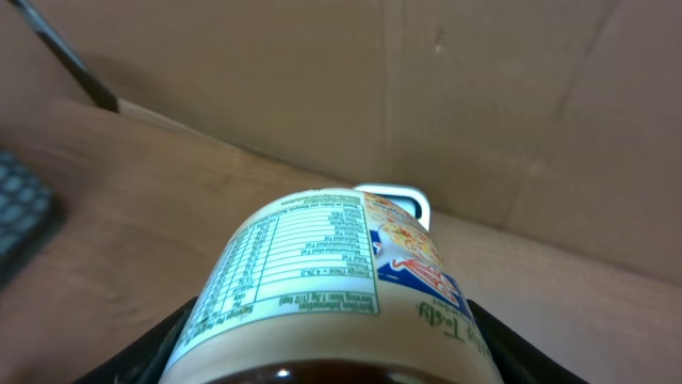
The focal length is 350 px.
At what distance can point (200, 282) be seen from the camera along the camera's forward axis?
428mm

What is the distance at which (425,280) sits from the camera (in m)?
0.07

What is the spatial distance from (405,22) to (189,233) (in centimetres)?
38.1

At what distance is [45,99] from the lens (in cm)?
74.3

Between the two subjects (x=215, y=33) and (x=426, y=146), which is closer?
(x=426, y=146)

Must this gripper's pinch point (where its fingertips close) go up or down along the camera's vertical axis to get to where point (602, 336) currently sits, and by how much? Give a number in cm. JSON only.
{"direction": "down", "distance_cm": 10.6}

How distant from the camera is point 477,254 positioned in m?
0.40

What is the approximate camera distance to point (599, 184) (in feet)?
0.97

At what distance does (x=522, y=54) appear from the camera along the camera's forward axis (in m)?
0.24

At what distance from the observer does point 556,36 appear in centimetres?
22.2

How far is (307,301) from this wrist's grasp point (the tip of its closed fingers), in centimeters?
3.6

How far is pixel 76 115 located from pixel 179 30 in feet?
1.42

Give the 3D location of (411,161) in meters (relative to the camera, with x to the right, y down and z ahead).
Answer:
(0.084, -0.033, 0.392)

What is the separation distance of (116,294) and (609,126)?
545mm

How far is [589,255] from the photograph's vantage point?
1.225ft

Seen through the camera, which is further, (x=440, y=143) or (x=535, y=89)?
(x=440, y=143)

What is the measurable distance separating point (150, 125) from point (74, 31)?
0.18 m

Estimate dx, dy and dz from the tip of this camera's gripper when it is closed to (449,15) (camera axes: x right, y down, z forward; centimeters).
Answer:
(8.0, -16.0, 15.0)

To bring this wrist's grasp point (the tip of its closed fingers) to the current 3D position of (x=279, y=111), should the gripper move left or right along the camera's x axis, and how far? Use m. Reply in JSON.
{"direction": "left", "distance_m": 0.074}

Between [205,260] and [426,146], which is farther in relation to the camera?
[205,260]

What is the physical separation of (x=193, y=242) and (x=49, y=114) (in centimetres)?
51.7

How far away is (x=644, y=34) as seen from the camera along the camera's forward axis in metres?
0.20

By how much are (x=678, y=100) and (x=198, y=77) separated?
0.49 m

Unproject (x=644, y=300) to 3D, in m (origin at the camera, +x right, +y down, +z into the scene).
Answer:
(0.306, 0.110, 0.342)

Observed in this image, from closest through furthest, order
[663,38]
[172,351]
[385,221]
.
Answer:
1. [172,351]
2. [385,221]
3. [663,38]

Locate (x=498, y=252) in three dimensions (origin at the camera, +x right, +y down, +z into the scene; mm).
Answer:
(183, 70, 392)

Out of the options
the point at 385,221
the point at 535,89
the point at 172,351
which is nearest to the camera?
the point at 172,351
